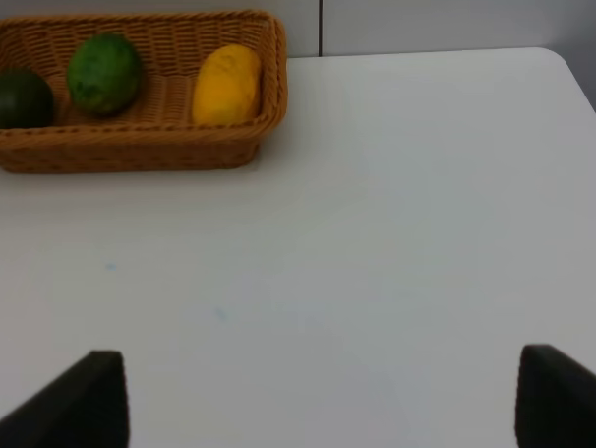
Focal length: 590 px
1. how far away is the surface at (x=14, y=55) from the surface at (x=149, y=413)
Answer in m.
roughly 0.406 m
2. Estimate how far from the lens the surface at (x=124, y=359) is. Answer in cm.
About 40.6 cm from the camera.
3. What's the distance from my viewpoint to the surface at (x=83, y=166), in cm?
About 52.5 cm from the camera.
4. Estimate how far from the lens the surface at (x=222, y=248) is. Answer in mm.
The surface at (x=222, y=248) sits about 473 mm away.
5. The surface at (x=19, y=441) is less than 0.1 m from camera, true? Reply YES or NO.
YES
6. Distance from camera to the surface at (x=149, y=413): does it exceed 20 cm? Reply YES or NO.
YES
